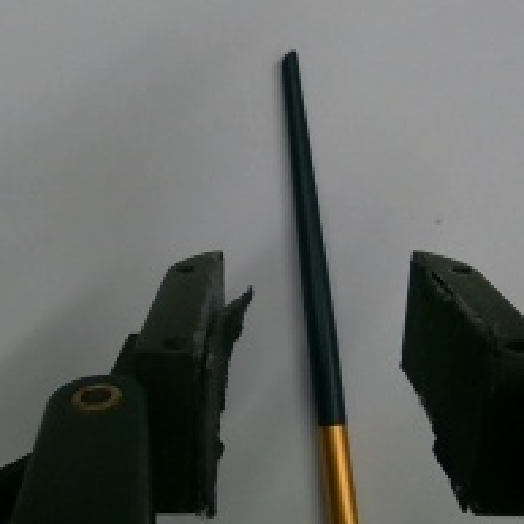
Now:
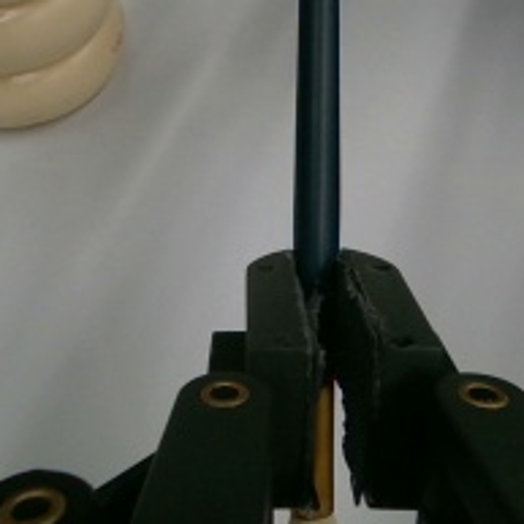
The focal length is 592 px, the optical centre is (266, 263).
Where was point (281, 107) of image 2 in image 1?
out of view
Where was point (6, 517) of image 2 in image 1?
on the gripper
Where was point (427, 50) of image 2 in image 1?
out of view
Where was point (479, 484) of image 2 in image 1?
on the gripper
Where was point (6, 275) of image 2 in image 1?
out of view
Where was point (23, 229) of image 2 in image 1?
out of view
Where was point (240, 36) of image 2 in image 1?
out of view
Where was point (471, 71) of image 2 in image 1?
out of view
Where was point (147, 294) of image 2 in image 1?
out of view
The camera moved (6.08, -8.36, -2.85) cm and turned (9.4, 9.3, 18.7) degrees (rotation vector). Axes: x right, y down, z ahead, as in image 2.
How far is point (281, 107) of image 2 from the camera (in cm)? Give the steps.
Match in image 1: out of view, so can't triangulate
Depth ≈ 29.1 cm
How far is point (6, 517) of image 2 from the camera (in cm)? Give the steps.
Match in image 1: it moves with the camera, so can't triangulate
Depth ≈ 5.3 cm
